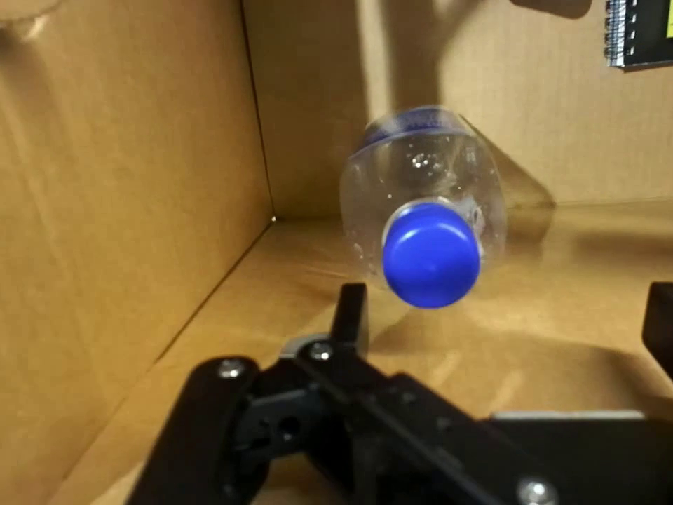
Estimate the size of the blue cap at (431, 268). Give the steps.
Actual size ≈ 3.2 cm
Endpoints: (431, 203), (431, 307)
Size in the image = 307 − 203 = 104 px
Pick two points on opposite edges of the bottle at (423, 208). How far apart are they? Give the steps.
Actual size ≈ 6.3 cm
Endpoints: (343, 224), (501, 193)
Size in the image = √((501 − 343)² + (224 − 193)²) = 161 px
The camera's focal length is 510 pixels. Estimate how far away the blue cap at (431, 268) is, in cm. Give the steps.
Depth = focal length × actual size ÷ size in the image = 510 × 3.2 ÷ 104 = 15.7 cm
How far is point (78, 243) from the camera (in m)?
0.136
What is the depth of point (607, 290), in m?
0.214
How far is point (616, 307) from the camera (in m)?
0.199
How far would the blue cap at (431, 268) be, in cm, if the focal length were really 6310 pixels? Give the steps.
Depth = focal length × actual size ÷ size in the image = 6310 × 3.2 ÷ 104 = 194.2 cm
